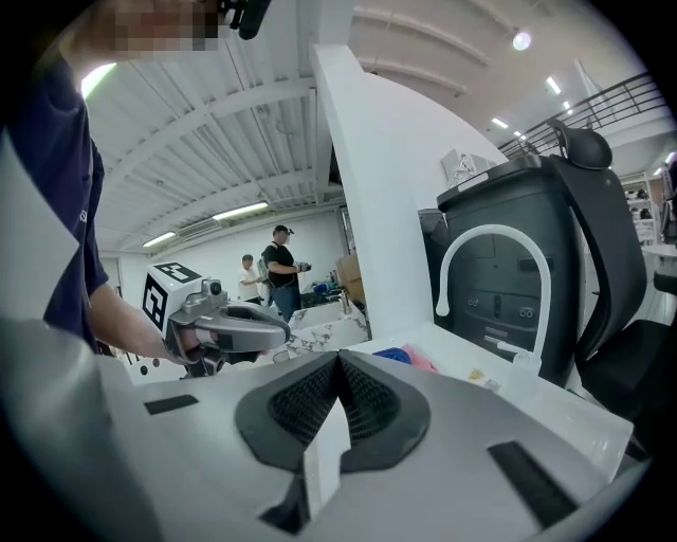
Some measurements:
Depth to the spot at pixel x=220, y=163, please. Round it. Around 1.7 m.
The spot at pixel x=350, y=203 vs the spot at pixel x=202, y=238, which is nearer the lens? The spot at pixel x=350, y=203.
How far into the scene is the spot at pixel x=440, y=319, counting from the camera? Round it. Around 0.8 m.
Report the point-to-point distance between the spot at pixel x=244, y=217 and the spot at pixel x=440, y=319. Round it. Around 4.5 m.
